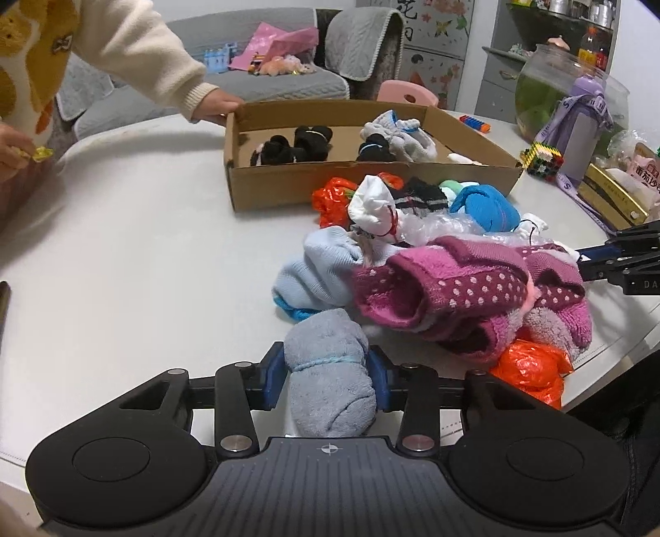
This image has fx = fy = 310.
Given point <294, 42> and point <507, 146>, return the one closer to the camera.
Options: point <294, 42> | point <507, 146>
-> point <507, 146>
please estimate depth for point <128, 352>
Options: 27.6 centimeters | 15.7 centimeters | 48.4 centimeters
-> 15.7 centimeters
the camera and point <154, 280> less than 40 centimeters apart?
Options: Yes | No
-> Yes
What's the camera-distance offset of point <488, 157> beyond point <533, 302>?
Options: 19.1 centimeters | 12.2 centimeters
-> 19.1 centimeters
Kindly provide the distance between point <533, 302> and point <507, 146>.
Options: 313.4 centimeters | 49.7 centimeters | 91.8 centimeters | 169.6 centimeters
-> 49.7 centimeters
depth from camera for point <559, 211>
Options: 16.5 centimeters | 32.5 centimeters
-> 32.5 centimeters
